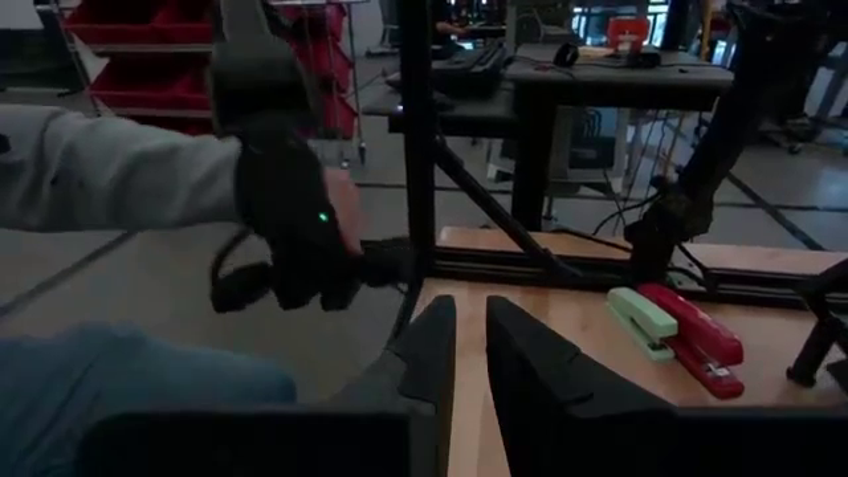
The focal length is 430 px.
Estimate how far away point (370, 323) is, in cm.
170.3
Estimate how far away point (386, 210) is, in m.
2.592
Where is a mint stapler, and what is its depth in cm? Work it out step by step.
Position in the image: (649, 323)
Edges: (631, 335), (658, 307)
Apparent span = √((658 − 631)² + (335 − 307)²) = 39 px
Actual span ≈ 5.2 cm
Depth = focal length × actual span ÷ apparent span = 430 × 5.2 ÷ 39 = 57.3 cm
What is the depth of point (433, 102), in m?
0.604
